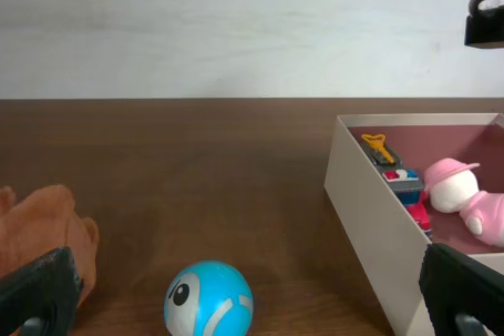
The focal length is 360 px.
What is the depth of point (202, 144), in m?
0.484
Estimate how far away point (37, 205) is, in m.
0.241
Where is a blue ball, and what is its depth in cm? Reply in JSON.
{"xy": [209, 295], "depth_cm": 21.9}
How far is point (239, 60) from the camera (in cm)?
59.3
